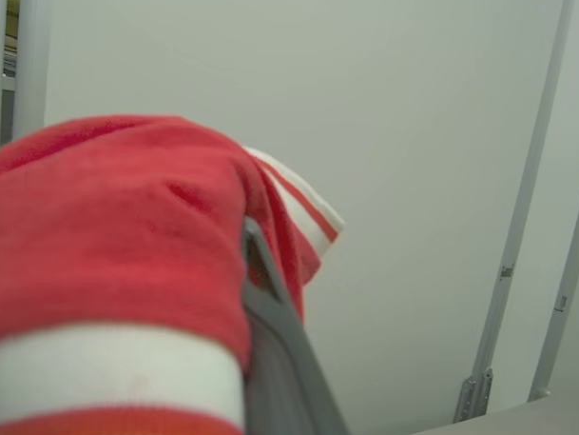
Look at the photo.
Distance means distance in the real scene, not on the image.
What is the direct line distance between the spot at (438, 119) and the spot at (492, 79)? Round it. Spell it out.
Six inches.
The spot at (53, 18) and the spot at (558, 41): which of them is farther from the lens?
The spot at (558, 41).
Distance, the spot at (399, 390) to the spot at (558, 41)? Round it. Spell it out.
Thirty inches.
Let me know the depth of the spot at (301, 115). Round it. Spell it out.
Twenty-seven inches.
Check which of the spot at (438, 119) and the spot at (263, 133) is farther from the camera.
The spot at (438, 119).
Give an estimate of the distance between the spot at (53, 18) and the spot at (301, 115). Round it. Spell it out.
Fourteen inches.
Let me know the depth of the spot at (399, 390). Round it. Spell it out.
Forty inches.
